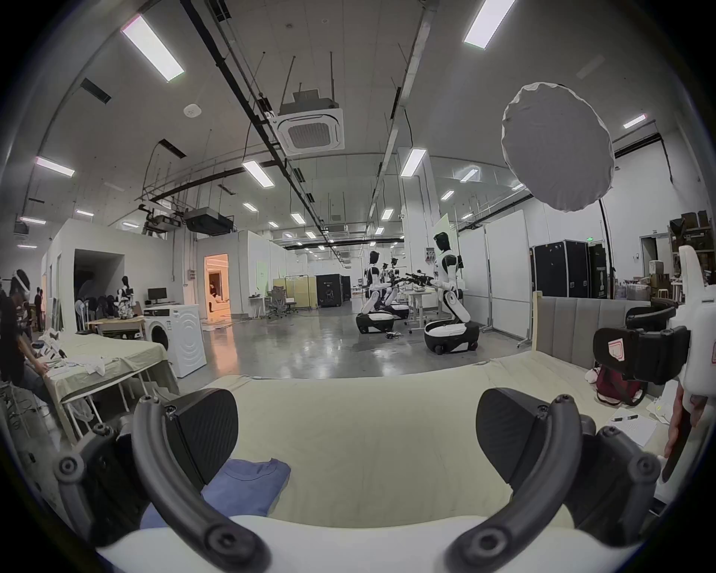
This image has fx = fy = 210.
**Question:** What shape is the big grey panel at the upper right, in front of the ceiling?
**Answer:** It is roughly round, like a disc.

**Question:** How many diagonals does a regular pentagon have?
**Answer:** A regular pentagon has five diagonals.

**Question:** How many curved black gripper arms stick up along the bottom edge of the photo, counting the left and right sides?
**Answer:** Two, one on each side

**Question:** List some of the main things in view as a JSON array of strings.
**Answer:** ["washing machine", "blue folded cloth", "pale green sheet", "humanoid robots", "ceiling lights", "air conditioning unit"]

**Question:** What's the depth of the spot at pixel (x=237, y=131) in this frame?
**Answer:** About 3.84 meters.

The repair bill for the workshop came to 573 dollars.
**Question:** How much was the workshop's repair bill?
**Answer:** 573 dollars

**Question:** The washing machine near (x=178, y=337) and the spot at pixel (x=369, y=167): which of them is farther from the lens?
**Answer:** The spot at pixel (x=369, y=167).

